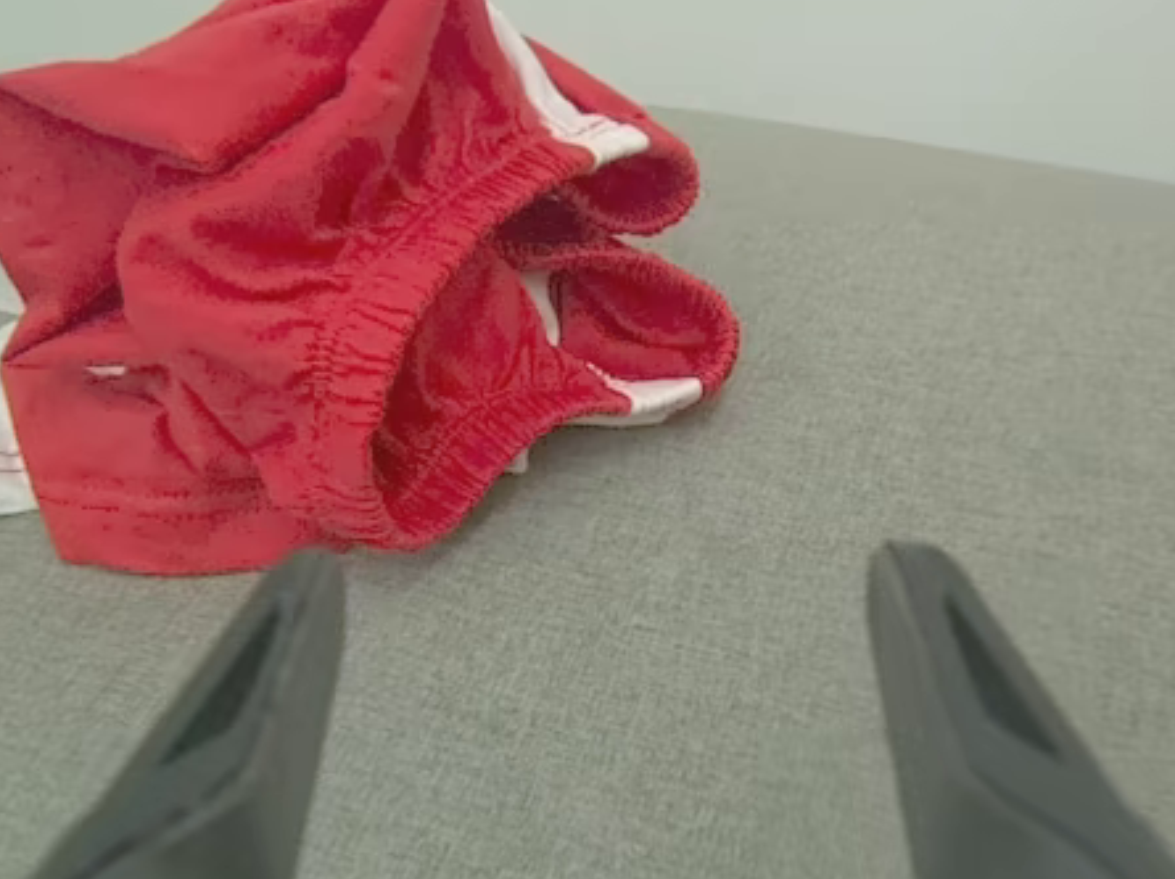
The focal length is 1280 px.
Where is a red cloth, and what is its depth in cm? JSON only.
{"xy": [278, 188], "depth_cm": 24.5}
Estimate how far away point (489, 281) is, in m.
0.287
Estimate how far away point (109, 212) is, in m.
0.259
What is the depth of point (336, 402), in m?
0.246
